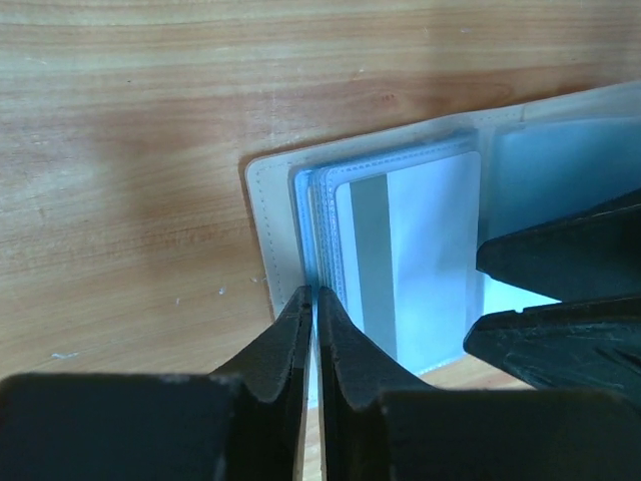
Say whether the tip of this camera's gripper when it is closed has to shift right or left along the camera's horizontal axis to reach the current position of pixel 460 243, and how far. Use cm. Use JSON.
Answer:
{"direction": "right", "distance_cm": 5.3}

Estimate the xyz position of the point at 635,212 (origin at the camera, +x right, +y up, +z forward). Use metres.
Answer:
(0.098, 0.009, 0.135)

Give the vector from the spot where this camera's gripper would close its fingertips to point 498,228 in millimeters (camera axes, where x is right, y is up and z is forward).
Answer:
(69, 23, 13)

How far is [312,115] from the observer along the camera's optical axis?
0.448 ft

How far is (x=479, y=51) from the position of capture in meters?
0.15

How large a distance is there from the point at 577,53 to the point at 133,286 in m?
0.18

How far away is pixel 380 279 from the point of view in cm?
15.0

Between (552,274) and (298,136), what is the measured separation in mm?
102

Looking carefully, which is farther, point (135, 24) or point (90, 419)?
point (135, 24)

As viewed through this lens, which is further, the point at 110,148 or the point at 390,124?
the point at 390,124

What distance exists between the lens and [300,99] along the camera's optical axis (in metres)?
0.13

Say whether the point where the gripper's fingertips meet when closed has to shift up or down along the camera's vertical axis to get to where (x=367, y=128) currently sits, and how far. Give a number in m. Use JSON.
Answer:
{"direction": "up", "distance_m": 0.056}

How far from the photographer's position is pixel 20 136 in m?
0.11

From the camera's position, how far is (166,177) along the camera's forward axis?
12.7 centimetres

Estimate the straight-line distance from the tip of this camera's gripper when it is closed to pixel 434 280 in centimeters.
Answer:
4.5

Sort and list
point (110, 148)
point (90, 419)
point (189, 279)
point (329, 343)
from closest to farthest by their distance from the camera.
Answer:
point (90, 419) < point (329, 343) < point (110, 148) < point (189, 279)

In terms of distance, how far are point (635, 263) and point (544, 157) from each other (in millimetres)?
46

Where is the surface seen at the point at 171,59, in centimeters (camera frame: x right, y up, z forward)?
(-4.0, 4.9, 11.7)

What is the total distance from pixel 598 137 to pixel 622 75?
46 millimetres

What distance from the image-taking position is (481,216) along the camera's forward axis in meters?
0.16

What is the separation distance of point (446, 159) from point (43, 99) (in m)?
0.12

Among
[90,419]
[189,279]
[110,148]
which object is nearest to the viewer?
[90,419]

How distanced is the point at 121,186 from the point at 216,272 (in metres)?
0.04

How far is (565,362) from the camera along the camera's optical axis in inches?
4.74

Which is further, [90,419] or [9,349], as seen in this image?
[9,349]

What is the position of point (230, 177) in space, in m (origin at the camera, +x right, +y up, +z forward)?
(-0.028, 0.019, 0.134)

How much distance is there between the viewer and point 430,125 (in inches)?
5.98
